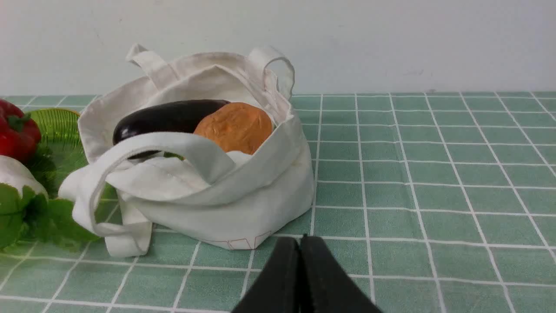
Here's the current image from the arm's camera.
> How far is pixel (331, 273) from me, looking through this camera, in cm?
8 cm.
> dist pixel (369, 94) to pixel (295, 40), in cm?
14 cm.
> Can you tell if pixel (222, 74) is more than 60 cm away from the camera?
No.
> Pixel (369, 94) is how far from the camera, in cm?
60 cm.
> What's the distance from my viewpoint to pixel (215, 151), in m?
0.26 m.
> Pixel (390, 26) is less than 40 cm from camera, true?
No.
